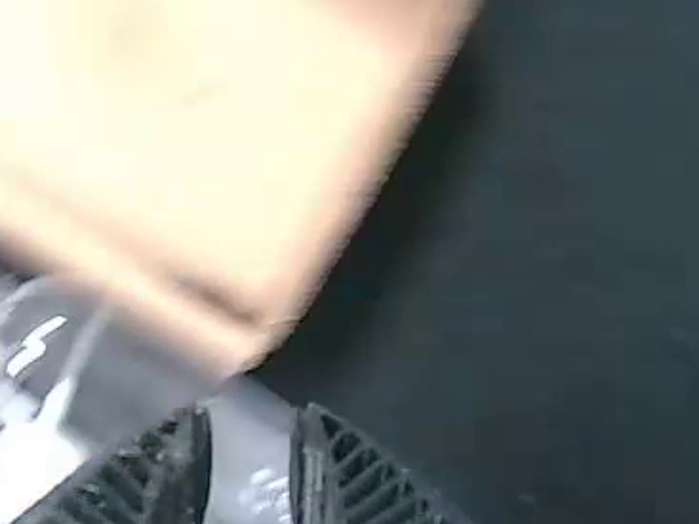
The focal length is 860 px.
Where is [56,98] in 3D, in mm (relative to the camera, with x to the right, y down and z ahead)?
(-88, -49, 256)

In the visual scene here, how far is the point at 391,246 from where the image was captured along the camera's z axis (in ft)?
0.887

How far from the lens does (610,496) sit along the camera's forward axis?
0.269 m

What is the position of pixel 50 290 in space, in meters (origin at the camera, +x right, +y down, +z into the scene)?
(-0.084, 0.008, 0.237)

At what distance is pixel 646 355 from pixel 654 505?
47 millimetres

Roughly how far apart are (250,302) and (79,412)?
0.058 m

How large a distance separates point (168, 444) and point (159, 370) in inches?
4.74

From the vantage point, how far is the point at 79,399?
0.767 ft

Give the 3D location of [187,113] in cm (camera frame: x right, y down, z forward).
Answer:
(-5.0, -4.6, 26.4)

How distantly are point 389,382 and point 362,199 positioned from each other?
0.190ft

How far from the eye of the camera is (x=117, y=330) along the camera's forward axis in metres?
0.240

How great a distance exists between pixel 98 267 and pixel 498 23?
0.162m

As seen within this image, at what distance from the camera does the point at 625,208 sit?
0.951ft

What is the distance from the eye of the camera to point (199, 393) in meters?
0.242

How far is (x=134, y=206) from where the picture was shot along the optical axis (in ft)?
0.833

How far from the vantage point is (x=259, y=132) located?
267 millimetres

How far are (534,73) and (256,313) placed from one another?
12.5 cm

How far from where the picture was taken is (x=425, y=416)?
262 millimetres
